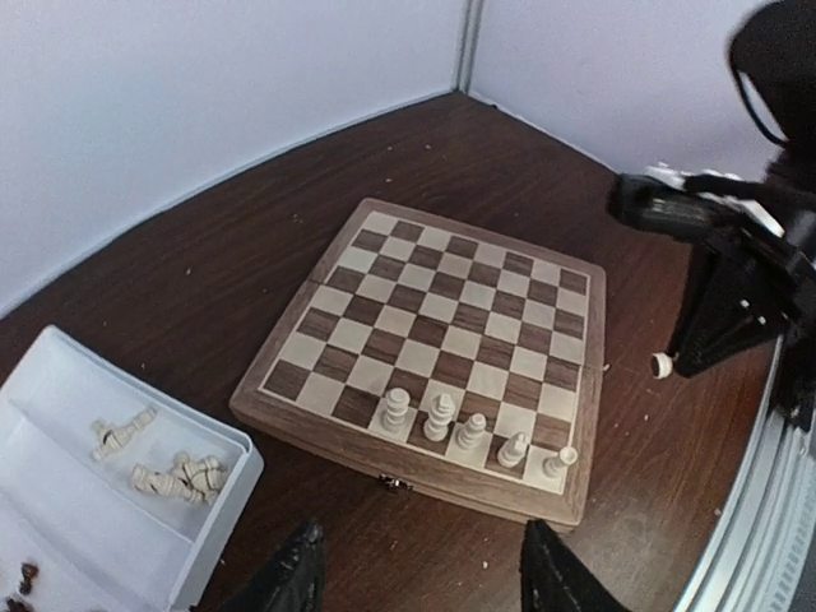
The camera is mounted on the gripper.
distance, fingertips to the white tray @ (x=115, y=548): 31.2cm
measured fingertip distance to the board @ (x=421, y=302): 30.8cm
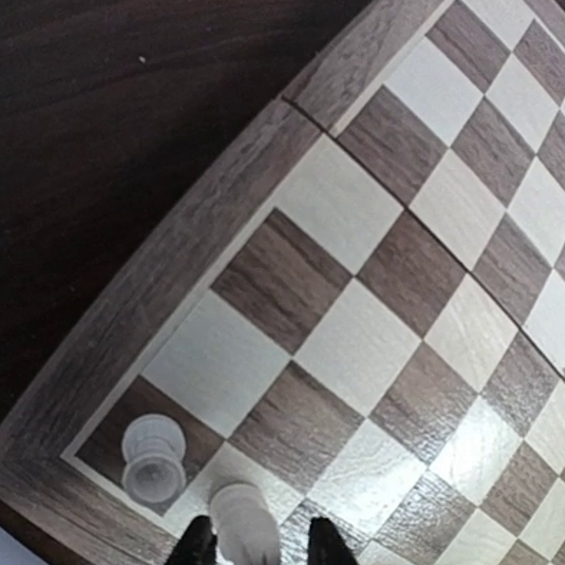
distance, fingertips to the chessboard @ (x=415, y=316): 8.2cm
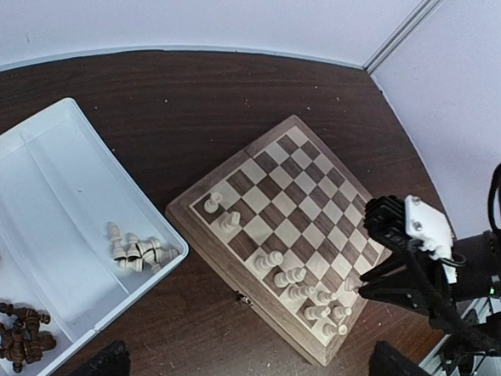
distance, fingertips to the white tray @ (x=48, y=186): 33.9cm
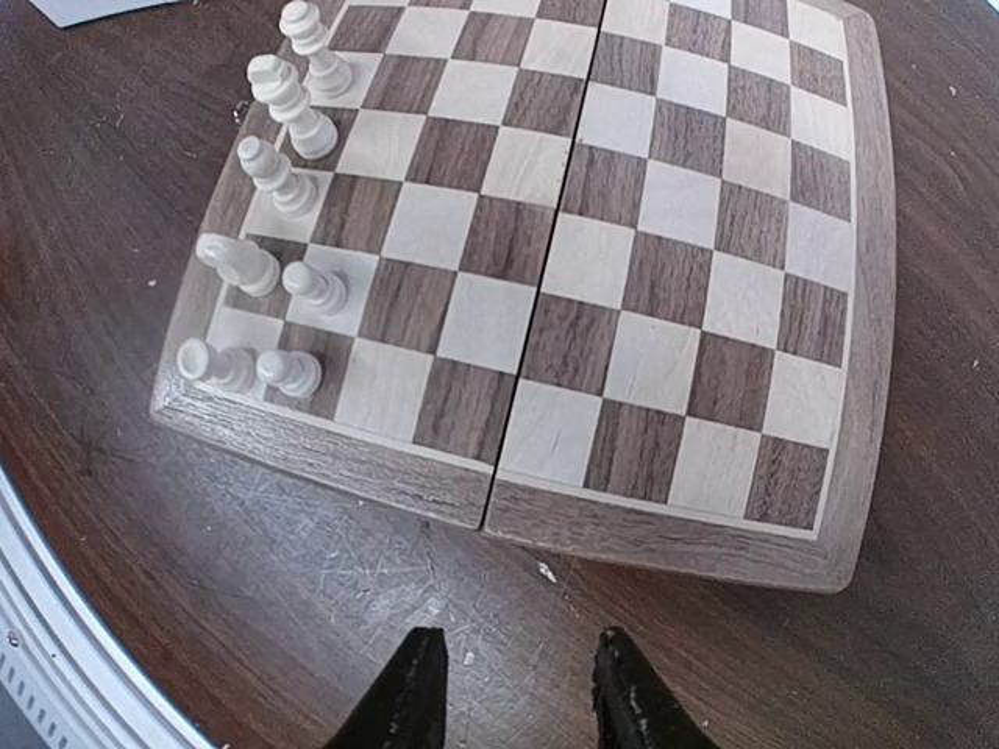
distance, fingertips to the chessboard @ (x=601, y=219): 14.5cm
